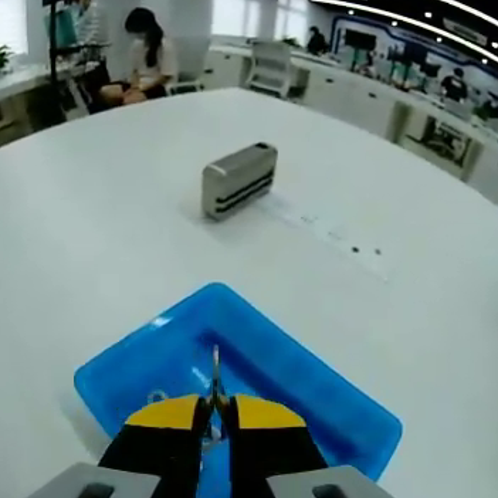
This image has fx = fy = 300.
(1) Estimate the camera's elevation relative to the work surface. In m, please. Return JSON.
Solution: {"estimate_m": 0.209}
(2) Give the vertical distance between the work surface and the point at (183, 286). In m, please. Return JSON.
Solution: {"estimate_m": 0.000}
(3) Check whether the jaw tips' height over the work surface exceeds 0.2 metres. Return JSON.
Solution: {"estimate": false}
